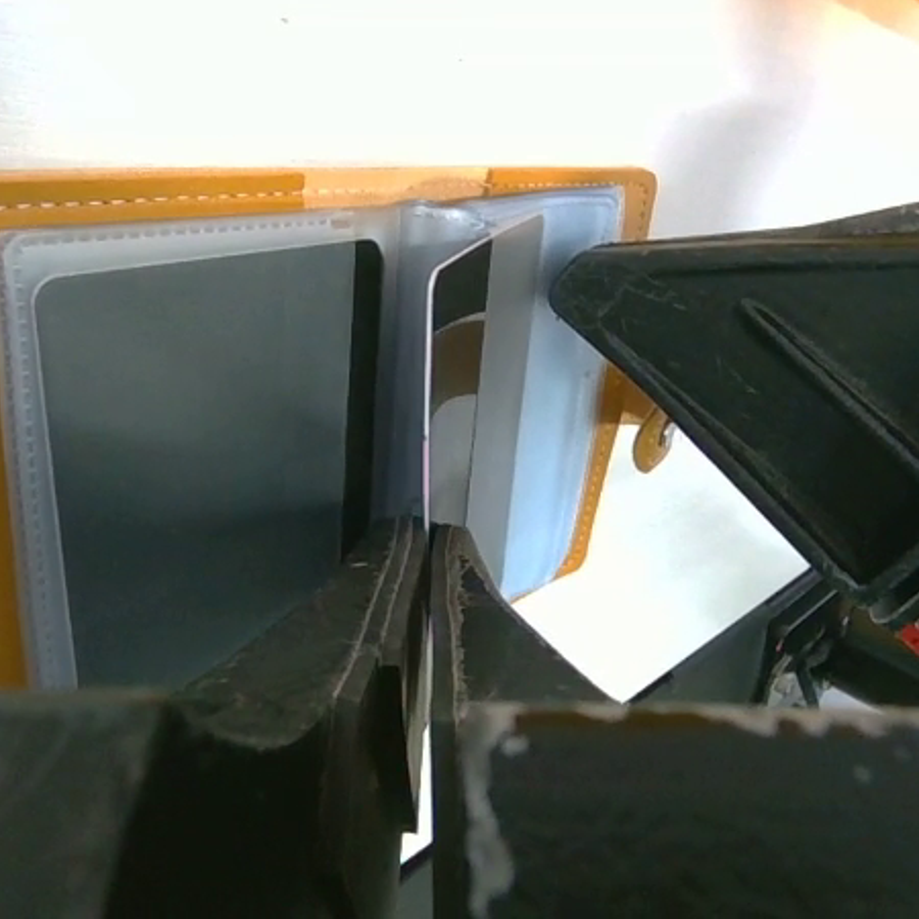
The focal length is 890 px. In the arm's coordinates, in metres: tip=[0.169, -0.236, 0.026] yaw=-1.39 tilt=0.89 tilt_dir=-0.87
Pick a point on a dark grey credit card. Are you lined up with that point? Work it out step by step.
Dark grey credit card: at (192, 429)
Spot straight below the gripper: (369, 504)
Error right in the picture: about -0.031 m
Error up in the picture: about 0.027 m
Picture right, in the arm's axes = (cos(yaw), sin(yaw)) = (cos(-1.39), sin(-1.39)) = (0.180, -0.984)
Picture up, in the arm's axes = (-sin(yaw), cos(yaw)) = (0.984, 0.180)
Move = error right * picture right + error up * picture up = -0.031 * (0.180, -0.984) + 0.027 * (0.984, 0.180) = (0.021, 0.035) m
Target = tip + move = (0.169, -0.236) + (0.021, 0.035) = (0.190, -0.201) m
Distance to move = sqrt(0.021^2 + 0.035^2) = 0.041 m
Lined up (within 0.02 m)? 0.041 >= 0.02, so no
